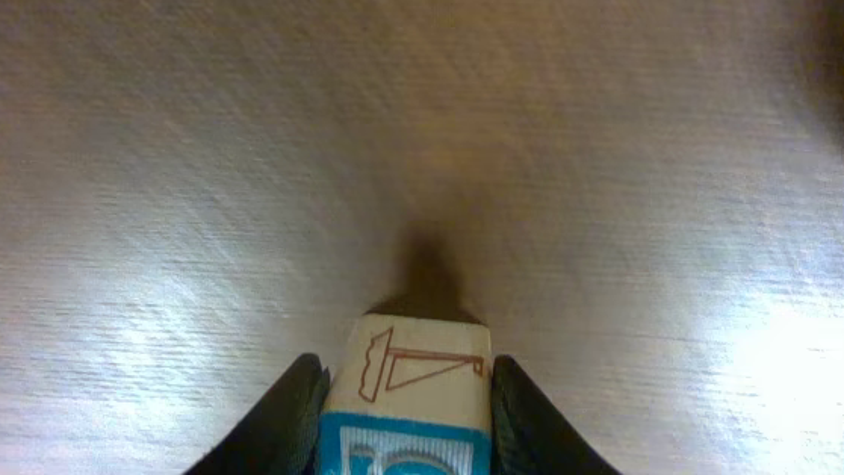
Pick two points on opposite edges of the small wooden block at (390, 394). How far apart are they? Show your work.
True size ≈ 2.8 cm
Endpoints: (330, 394), (489, 394)
Size in the image = 489 - 330 = 159 px
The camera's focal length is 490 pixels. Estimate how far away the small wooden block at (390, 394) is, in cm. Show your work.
Distance = focal length * true size / size in the image = 490 * 2.8 / 159 = 8.6 cm
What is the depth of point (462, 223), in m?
0.102
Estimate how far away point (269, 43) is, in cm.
9.7
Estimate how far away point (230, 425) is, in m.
0.130
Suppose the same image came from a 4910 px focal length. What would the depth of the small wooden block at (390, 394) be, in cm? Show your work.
Distance = focal length * true size / size in the image = 4910 * 2.8 / 159 = 86.5 cm
